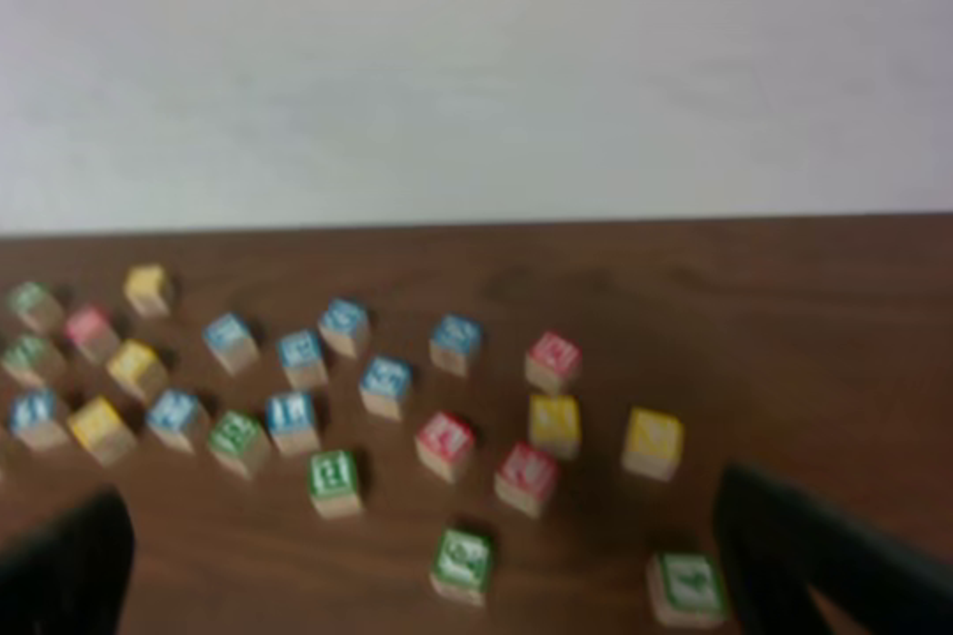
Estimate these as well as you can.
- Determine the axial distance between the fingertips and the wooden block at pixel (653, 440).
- Approx. 9.5 in.
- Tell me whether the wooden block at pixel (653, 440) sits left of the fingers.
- nope
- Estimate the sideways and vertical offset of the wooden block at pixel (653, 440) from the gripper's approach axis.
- Right: 6.4 in / down: 6.4 in.
